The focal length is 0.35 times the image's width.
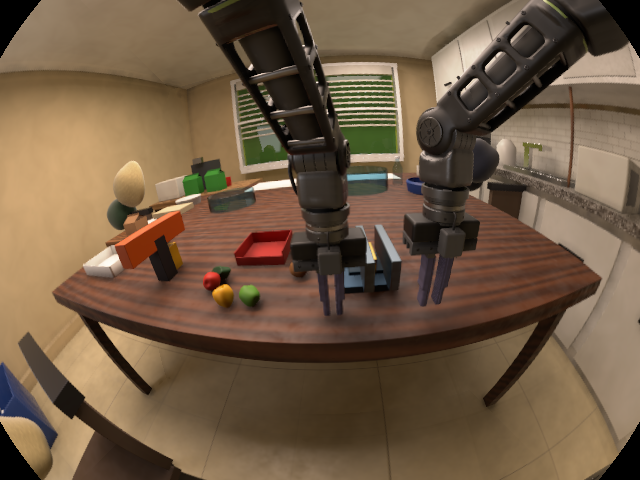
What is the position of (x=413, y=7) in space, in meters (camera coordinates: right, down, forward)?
(0.985, -2.448, 1.245)

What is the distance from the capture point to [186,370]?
3.398 ft

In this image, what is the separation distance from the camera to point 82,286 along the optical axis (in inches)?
19.50

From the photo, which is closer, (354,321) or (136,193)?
(354,321)

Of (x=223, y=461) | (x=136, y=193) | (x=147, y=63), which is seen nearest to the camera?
(x=223, y=461)

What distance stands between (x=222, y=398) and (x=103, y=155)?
2880 millimetres

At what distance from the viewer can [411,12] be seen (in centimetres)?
135.1

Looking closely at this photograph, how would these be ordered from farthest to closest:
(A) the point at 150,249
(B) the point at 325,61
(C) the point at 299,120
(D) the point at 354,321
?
(B) the point at 325,61, (A) the point at 150,249, (D) the point at 354,321, (C) the point at 299,120

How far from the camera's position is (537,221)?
106.5 centimetres

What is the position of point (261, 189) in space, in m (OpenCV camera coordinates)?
(-0.453, -0.391, 1.646)

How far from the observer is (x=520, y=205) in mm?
1216

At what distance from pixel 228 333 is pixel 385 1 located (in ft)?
9.330

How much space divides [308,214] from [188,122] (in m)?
4.512

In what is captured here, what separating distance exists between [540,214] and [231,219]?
2.024 metres

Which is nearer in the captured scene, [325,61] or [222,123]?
[325,61]

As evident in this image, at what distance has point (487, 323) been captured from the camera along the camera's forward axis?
30.7 centimetres

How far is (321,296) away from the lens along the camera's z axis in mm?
367

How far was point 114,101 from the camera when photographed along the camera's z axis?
155.5cm

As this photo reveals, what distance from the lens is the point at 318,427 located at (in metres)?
0.759

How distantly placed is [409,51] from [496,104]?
3.909 metres

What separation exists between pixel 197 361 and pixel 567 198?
2.510 metres

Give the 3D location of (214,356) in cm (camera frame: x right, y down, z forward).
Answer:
(-66.9, 73.9, 116.2)

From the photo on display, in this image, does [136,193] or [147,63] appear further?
[147,63]
